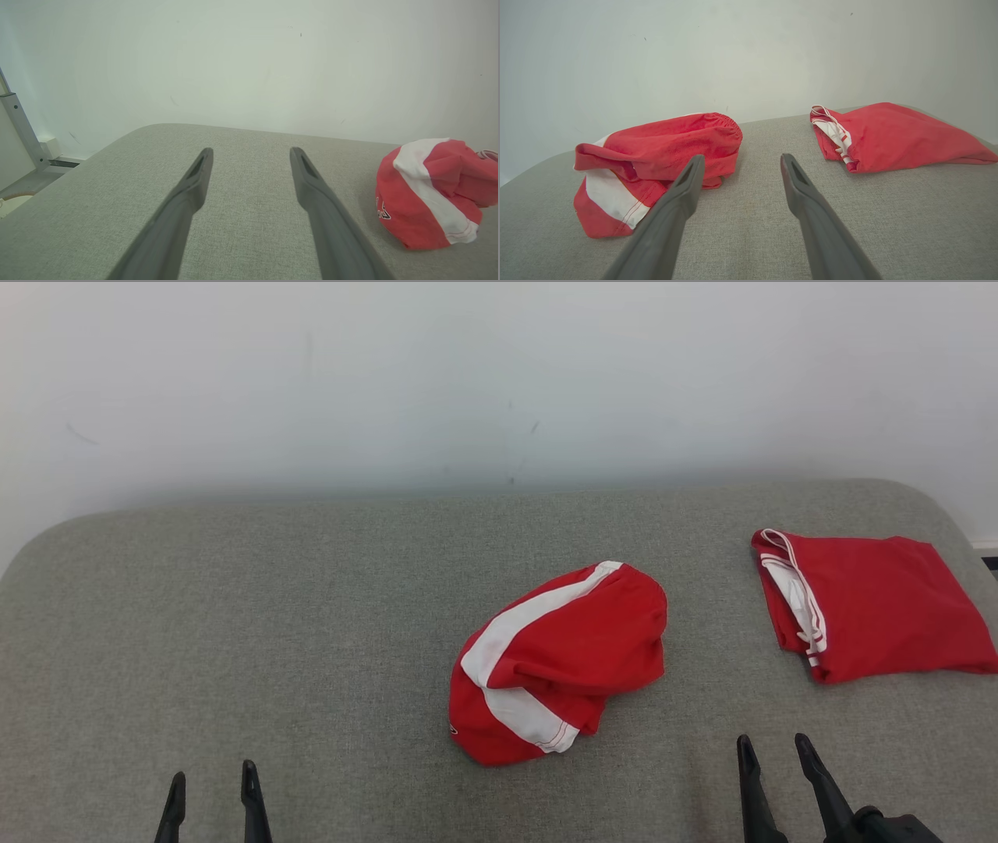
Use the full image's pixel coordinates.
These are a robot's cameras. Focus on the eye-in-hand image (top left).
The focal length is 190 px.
The z-distance from the camera to point (285, 54) is 21.8 inches.
Of point (343, 15) and point (99, 238), the one nearer the lens is point (99, 238).
The camera sees point (185, 107) at a depth of 25.9 inches.
From the viewpoint, point (90, 107) is farther than point (312, 15) by approximately 7.4 inches.
Point (373, 136) has a depth from the camera of 25.0 inches.
Point (99, 238) and point (90, 107) sit about 27.4 inches from each other.
